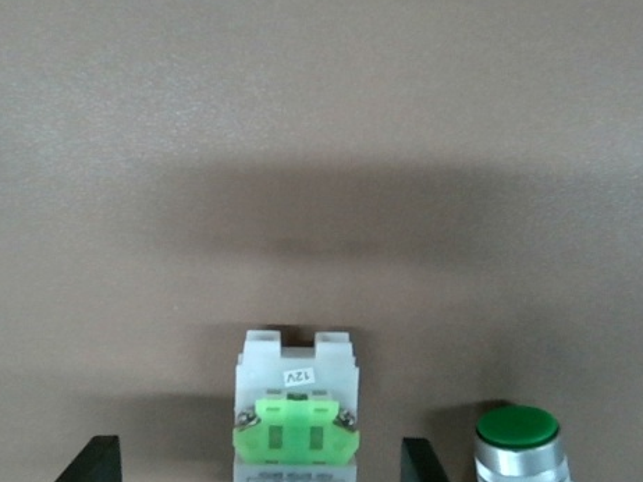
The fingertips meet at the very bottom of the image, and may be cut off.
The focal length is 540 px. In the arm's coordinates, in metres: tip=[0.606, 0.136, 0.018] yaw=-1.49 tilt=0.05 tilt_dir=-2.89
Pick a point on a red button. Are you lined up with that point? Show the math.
Red button: at (292, 465)
Spot straight below the gripper: (260, 473)
Offset right in the image ≈ 0.010 m
Offset up in the image ≈ 0.004 m
Image right, in the arm's axes = (cos(yaw), sin(yaw)) = (cos(-1.49), sin(-1.49)) = (0.081, -0.997)
Image up, in the arm's axes = (-sin(yaw), cos(yaw)) = (0.997, 0.081)
Move = offset right · image right + offset up · image up = 0.010 · (0.081, -0.997) + 0.004 · (0.997, 0.081) = (0.005, -0.010) m
Goal = tip + move = (0.606, 0.136) + (0.005, -0.010) = (0.611, 0.126) m
Length of the move = √(0.005² + (-0.010)²) = 0.011 m
Lined up (within 0.02 m)? 0.011 < 0.02, so yes
